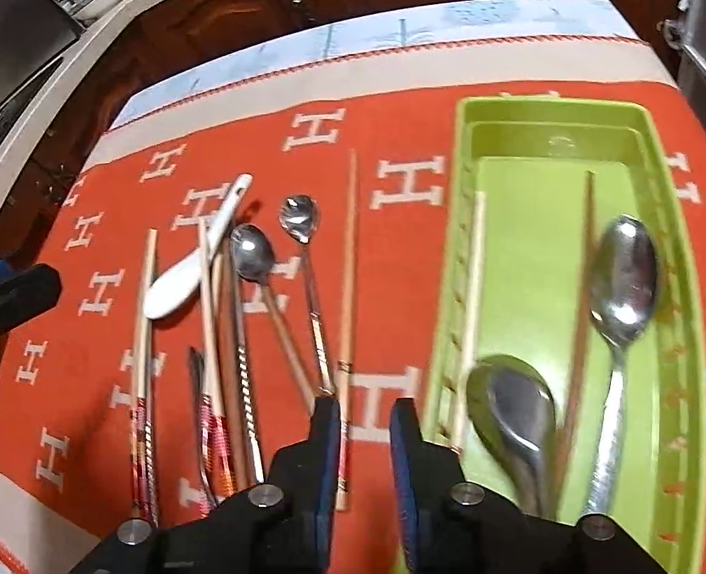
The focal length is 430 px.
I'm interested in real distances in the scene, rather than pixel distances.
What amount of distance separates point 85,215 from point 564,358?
470mm

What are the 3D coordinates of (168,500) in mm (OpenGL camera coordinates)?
(-113, -127, -219)

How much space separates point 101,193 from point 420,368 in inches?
15.88

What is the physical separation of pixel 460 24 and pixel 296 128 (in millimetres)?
206

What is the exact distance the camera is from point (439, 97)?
31.1 cm

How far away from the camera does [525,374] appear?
6.96 inches

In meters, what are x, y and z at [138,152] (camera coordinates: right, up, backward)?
(-0.242, 0.155, -0.427)

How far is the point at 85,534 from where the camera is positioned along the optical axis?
0.22 metres

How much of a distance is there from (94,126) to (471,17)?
608 millimetres

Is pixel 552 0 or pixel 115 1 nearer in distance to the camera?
pixel 552 0

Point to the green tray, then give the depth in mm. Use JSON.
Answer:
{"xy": [553, 107], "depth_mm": 219}

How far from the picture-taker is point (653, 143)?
0.604 feet

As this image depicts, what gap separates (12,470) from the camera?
27.2 cm

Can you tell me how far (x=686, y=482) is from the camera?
0.12 m

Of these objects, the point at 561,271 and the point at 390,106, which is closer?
the point at 561,271

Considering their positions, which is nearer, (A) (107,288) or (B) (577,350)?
(B) (577,350)

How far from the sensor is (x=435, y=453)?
0.305ft

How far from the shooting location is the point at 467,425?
18.8 centimetres
